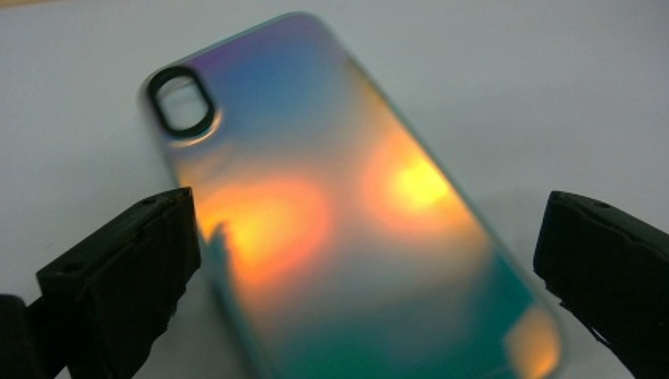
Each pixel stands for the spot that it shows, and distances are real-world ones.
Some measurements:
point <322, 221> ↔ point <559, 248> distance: 6.1 cm
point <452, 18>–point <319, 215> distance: 10.8 cm
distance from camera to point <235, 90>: 12.0 cm
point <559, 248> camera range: 7.9 cm
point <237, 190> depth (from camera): 10.6 cm
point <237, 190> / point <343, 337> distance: 5.4 cm
